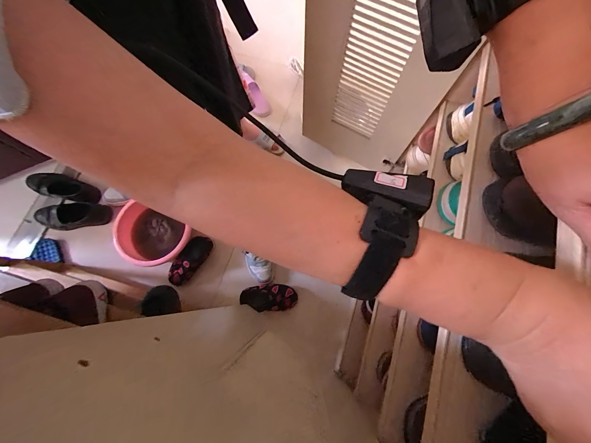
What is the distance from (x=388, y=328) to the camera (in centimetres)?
64.4

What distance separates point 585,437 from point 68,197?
1334mm

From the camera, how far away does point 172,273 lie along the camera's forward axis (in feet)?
2.98

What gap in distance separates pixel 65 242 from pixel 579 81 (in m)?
1.33

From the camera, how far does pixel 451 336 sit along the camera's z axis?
33.5cm

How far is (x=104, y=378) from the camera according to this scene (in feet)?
1.34

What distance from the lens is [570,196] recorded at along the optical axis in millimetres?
186

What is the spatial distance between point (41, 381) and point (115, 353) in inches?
8.46

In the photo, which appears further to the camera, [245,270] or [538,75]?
[245,270]

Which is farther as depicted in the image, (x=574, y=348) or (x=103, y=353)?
(x=103, y=353)

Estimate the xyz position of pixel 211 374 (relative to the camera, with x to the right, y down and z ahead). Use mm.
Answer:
(-222, 406, 699)

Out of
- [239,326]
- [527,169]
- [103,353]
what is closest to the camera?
[527,169]

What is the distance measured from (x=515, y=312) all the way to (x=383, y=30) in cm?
60.6

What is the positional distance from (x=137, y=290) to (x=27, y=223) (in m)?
0.50

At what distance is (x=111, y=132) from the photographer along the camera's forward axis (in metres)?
0.14

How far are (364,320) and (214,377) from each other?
45.6cm

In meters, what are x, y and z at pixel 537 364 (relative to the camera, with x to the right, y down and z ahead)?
(0.140, 0.083, 0.152)

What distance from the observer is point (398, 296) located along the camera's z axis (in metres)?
0.17

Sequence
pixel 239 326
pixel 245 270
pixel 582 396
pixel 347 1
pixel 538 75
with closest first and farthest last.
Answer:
pixel 582 396, pixel 538 75, pixel 347 1, pixel 239 326, pixel 245 270

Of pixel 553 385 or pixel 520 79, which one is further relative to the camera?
pixel 520 79

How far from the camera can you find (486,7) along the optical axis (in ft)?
0.63

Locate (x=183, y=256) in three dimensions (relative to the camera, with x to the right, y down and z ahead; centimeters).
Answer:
(-39.7, 12.4, 93.8)

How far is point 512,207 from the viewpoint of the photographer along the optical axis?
36.2 centimetres
